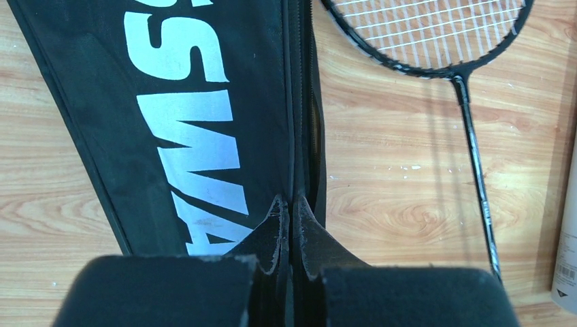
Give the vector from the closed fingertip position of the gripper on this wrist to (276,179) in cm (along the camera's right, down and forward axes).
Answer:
(-1.1, -0.8, 6.6)

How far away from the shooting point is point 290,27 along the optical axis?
202mm

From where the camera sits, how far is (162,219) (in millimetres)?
204

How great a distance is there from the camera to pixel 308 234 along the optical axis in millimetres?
95

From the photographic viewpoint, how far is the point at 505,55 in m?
0.27

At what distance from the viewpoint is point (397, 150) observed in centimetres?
25.2

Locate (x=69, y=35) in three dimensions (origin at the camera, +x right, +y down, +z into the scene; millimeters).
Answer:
(-135, -79, 174)

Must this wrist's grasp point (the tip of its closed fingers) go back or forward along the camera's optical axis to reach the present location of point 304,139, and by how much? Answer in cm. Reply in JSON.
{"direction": "forward", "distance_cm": 7.1}

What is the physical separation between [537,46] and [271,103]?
0.902 feet

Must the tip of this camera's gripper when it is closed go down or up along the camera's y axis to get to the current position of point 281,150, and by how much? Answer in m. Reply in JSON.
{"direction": "up", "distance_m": 0.029}

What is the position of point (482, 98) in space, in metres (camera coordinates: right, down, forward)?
(0.175, -0.064, 0.272)

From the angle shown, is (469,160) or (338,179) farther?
(469,160)

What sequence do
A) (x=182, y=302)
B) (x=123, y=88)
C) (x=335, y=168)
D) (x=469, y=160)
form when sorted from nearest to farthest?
(x=182, y=302) → (x=123, y=88) → (x=335, y=168) → (x=469, y=160)

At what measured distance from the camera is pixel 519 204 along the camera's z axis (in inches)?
11.80

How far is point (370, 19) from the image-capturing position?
0.761 feet

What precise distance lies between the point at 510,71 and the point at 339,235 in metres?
0.23

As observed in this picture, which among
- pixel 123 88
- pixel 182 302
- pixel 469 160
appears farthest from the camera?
pixel 469 160

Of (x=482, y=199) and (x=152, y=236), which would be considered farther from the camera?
(x=482, y=199)

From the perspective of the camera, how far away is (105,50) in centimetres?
18.0

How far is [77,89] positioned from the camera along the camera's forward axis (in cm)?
18.0

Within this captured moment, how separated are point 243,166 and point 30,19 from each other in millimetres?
151

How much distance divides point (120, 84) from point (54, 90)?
3.7cm

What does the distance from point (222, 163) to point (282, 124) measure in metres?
0.05

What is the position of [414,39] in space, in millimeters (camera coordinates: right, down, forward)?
(101, -106, 245)

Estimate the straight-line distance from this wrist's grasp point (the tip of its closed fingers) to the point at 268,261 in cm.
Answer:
7.8

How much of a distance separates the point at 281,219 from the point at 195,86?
130mm

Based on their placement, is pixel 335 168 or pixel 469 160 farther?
pixel 469 160
